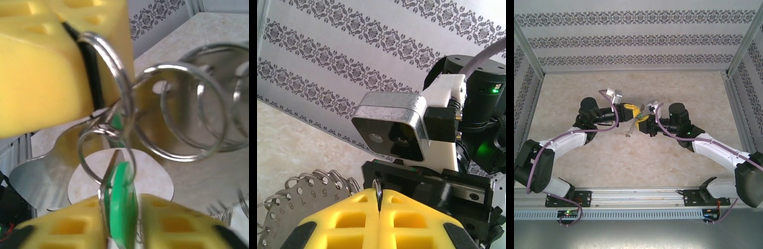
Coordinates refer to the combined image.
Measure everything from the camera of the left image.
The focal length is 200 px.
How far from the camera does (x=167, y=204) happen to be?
7.8cm

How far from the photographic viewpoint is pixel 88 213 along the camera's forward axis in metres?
0.072

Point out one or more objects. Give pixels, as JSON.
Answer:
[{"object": "small steel ring", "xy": [80, 150]}, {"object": "keyring", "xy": [119, 70]}]

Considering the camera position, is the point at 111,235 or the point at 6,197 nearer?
the point at 111,235

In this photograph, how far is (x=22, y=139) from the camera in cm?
66.9

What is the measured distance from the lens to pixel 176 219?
0.070 metres

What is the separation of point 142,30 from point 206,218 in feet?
2.377

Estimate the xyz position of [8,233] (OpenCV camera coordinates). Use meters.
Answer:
(-0.235, 0.220, 0.405)

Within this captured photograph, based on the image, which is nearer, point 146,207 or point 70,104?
point 70,104

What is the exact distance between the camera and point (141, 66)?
2.053 ft

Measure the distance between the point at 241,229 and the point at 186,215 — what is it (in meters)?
0.227

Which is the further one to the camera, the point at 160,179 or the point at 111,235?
the point at 160,179

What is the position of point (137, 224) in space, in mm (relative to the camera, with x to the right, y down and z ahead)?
(5, 40, 81)

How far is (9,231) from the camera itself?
0.406m

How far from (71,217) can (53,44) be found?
5.7cm

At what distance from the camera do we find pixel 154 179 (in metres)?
0.339

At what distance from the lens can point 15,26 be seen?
0.145 ft

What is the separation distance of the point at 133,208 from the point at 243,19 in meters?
0.635
